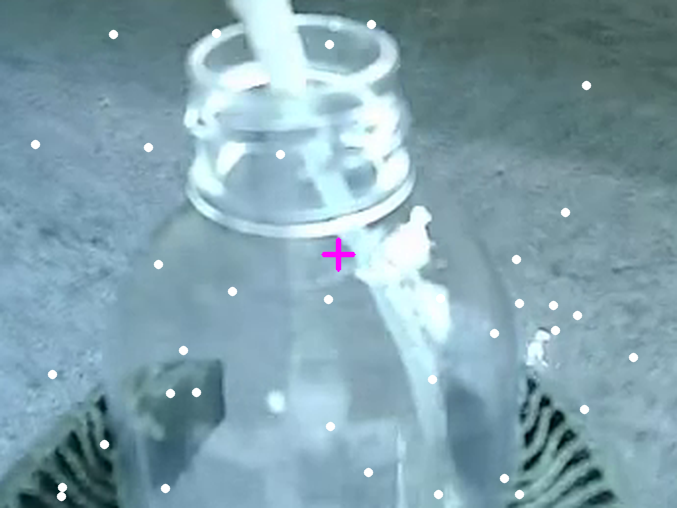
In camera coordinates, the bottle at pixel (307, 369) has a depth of 9 cm.
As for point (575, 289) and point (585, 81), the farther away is point (585, 81).
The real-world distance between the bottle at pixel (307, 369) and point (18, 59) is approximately 48 cm.
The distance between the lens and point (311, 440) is 10 cm.
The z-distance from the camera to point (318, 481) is 10 cm.
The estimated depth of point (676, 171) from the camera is 36 cm.
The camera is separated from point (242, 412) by 10 cm.
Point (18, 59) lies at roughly 52 cm from the camera.
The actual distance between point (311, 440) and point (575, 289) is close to 24 cm.
